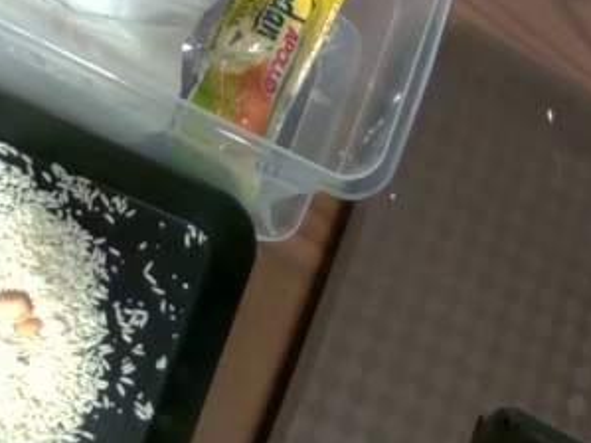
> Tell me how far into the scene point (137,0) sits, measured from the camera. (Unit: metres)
I'd estimate 0.316 m.
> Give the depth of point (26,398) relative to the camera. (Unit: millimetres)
278 mm, roughly.
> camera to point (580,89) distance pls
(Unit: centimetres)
44.5 cm or so.
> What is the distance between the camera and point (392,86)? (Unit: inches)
Around 11.2 in.
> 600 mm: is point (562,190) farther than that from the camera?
No
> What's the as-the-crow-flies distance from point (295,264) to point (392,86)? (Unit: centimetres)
About 11.0 cm apart.
